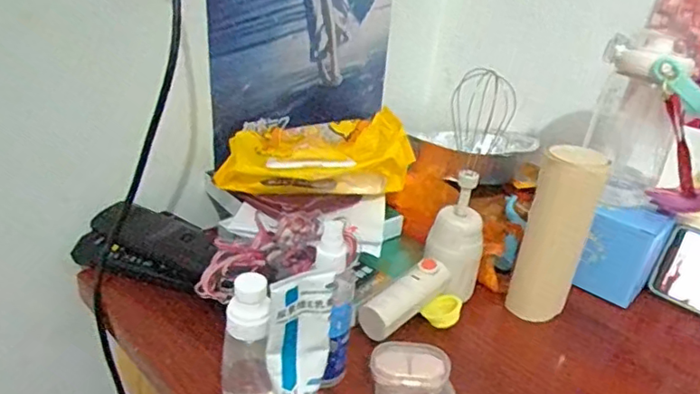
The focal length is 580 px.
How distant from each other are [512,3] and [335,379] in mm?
556

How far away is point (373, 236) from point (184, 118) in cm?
23.1

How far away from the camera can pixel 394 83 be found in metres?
0.823

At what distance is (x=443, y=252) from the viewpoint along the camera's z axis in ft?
1.743

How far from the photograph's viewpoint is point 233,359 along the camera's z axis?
425 millimetres

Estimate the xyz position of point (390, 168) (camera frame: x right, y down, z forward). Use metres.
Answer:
(0.041, -0.030, 0.588)

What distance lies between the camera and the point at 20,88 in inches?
16.30

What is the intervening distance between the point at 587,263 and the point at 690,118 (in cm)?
22.8

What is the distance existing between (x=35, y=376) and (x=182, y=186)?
10.09 inches

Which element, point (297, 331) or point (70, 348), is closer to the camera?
point (297, 331)

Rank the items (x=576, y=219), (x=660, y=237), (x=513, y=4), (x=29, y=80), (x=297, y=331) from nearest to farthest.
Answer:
(x=297, y=331), (x=29, y=80), (x=576, y=219), (x=660, y=237), (x=513, y=4)

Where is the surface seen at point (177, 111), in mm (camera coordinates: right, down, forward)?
(-173, -85, 584)

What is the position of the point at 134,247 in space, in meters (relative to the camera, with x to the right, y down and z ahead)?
(-0.204, 0.048, 0.550)

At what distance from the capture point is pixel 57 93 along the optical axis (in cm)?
48.3

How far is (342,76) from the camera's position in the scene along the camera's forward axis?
75.0cm

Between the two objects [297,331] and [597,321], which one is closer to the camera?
[297,331]

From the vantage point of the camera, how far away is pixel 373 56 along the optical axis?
77.5 cm

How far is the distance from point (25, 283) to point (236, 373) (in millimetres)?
254

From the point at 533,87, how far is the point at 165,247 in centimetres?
51.9

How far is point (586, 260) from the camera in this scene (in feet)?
1.897

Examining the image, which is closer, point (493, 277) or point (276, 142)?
point (493, 277)

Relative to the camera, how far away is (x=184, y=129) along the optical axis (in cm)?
60.6

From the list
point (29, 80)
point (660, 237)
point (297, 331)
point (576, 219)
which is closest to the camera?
point (297, 331)
